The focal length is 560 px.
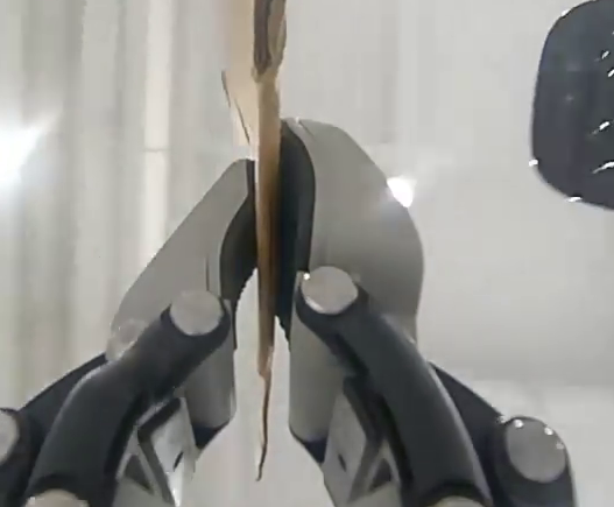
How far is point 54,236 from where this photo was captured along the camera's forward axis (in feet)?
12.977

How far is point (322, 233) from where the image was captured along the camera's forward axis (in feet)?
0.322

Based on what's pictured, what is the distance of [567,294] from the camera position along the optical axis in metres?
3.285

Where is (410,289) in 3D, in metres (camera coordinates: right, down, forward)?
(0.019, 0.005, 0.099)

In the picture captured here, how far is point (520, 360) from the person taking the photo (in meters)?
3.457

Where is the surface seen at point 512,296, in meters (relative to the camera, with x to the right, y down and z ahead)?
(1.196, 0.218, 3.350)

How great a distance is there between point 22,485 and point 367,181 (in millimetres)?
72

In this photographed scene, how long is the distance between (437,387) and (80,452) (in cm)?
4.7

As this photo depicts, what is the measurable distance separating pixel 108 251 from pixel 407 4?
257.0 centimetres

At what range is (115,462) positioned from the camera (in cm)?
7.1

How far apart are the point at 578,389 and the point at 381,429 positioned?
3768 millimetres

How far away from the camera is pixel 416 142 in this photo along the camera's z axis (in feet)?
10.500

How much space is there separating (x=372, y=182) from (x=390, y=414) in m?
0.042

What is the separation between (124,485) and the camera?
0.232 ft

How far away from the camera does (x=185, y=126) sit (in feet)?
13.218

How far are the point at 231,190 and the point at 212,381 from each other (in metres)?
0.040

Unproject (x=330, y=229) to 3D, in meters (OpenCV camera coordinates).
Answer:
(0.006, -0.005, 0.099)

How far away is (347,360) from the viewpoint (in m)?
0.084
